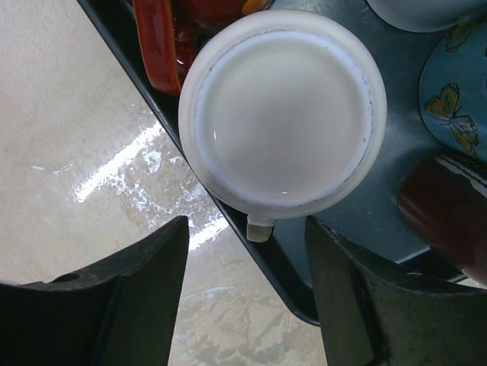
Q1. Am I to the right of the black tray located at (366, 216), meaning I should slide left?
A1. No

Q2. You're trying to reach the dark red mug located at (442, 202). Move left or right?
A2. Right

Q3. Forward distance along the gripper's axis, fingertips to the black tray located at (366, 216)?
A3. About 1.6 inches

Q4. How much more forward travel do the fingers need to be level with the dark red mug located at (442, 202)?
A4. About 0.9 inches

